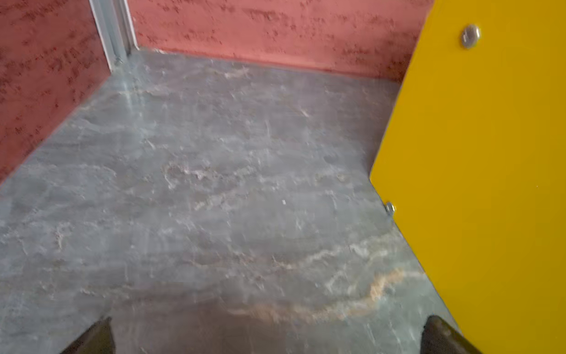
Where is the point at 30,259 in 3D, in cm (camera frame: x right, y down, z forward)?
(-17.3, 5.3, 20.6)

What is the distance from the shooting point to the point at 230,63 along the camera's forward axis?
0.407 meters

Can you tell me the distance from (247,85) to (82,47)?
228mm

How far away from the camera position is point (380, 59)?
0.427 m

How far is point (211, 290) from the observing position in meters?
0.205

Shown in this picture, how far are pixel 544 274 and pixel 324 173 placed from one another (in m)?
0.165

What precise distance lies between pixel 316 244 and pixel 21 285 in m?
0.198

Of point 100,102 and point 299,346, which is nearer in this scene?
point 299,346

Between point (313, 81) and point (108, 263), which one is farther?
point (313, 81)

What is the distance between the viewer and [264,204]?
25.5cm

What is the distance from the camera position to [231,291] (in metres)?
0.205

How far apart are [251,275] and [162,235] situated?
0.236ft

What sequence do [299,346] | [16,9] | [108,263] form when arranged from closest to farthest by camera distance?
[299,346]
[108,263]
[16,9]

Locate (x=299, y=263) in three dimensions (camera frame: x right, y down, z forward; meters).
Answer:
(0.011, 0.056, 0.223)

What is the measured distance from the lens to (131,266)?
210mm

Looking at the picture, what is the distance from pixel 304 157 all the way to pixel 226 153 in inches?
2.91

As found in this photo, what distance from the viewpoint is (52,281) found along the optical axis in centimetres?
19.8

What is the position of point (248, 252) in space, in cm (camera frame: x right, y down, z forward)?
(-2.5, 5.0, 22.5)

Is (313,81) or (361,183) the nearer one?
(361,183)

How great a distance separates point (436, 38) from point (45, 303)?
11.08 inches

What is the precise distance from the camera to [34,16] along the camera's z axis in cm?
30.7

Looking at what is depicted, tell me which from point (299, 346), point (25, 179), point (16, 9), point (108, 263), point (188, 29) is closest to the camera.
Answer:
point (299, 346)

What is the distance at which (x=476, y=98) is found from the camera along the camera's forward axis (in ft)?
0.542
